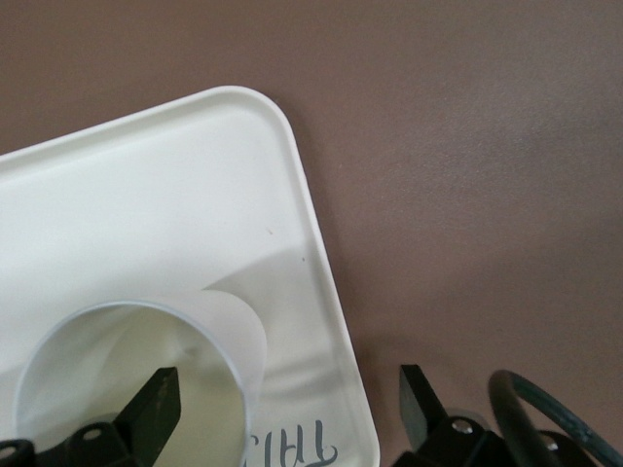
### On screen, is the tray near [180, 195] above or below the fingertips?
In the image, the tray near [180, 195] is above the fingertips.

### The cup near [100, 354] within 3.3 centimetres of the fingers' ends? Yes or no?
no

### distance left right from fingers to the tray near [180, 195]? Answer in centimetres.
My estimate is 5.9 centimetres to the left.

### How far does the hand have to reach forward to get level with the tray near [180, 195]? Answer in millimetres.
45 millimetres or so.

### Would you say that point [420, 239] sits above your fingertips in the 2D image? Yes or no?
Yes.

